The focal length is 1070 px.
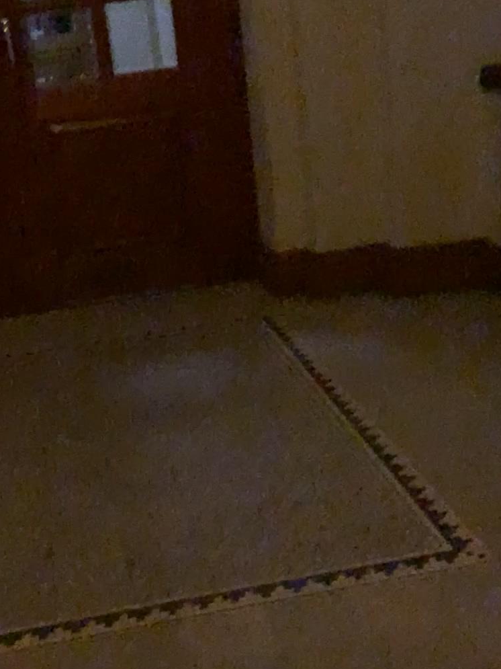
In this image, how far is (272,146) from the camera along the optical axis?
4997 millimetres

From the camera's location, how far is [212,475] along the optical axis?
10.9 feet

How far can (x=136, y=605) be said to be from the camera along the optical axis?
2638 millimetres

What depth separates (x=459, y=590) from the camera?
101 inches

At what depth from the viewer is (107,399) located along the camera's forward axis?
405 centimetres

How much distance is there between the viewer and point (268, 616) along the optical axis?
2.54 meters

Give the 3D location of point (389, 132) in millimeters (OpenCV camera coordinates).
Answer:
(608, -890, 4830)

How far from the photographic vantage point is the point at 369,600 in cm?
256

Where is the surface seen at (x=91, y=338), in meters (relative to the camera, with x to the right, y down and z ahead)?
(-0.72, 0.02, 4.83)

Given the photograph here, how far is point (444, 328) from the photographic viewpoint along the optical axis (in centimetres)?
453

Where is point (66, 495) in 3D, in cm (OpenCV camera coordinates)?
(-57, 50, 328)

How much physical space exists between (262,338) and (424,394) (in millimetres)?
992

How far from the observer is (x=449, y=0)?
4634 mm

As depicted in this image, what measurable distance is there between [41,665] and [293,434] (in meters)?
1.37
